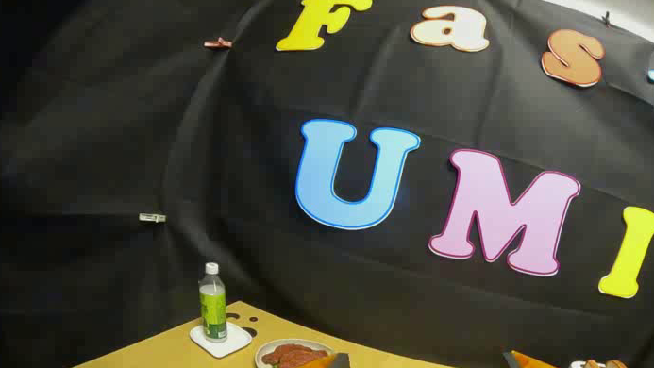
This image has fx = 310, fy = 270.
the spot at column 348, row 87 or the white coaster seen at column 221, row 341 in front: the white coaster seen at column 221, row 341
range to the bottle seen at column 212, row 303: 67.0 cm
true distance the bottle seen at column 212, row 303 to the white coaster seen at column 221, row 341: 12.0 cm
